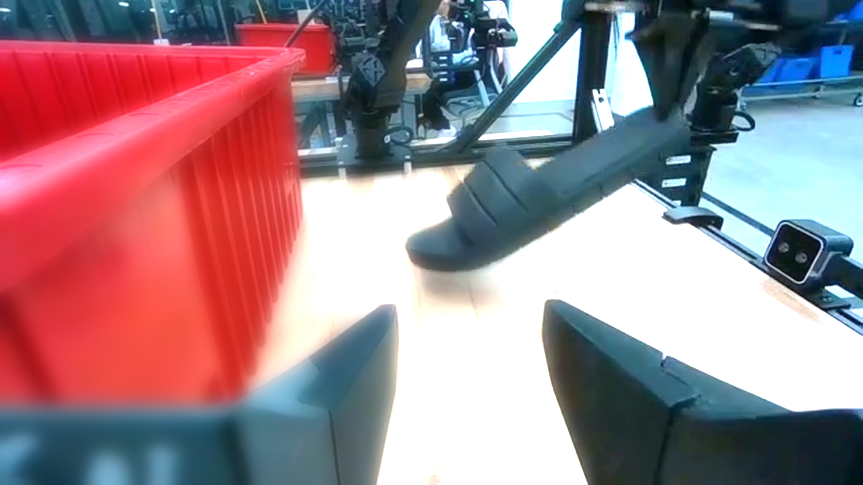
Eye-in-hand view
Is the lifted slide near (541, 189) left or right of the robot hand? right
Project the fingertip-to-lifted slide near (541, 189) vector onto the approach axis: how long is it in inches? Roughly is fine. 10 in
